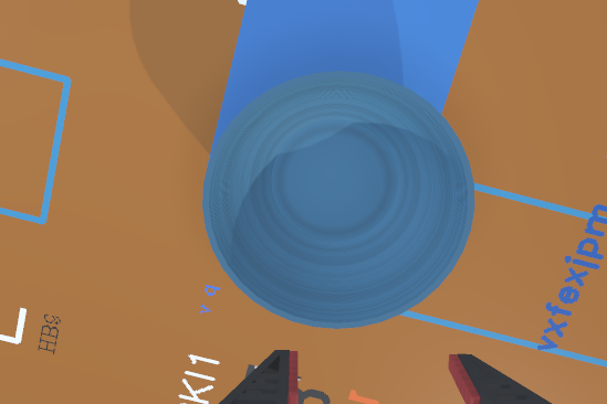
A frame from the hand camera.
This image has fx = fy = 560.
In the photo, the spot at pixel (297, 330) is found to the left of the gripper.
With respect to the gripper tips, the lateral displacement of the spot at pixel (114, 240) is 11.7 centimetres to the left.
The bowl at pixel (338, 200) sits 13.7 centimetres from the gripper's fingertips.
